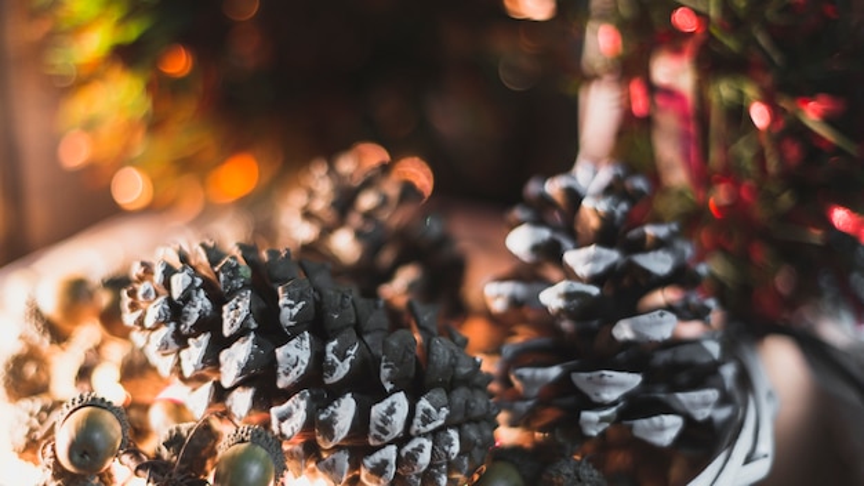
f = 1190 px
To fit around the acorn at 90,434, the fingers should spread 20 mm.
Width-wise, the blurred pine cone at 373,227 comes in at 48 mm.
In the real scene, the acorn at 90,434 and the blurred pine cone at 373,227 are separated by 126 mm, point to point.
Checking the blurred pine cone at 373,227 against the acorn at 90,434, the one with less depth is the acorn.
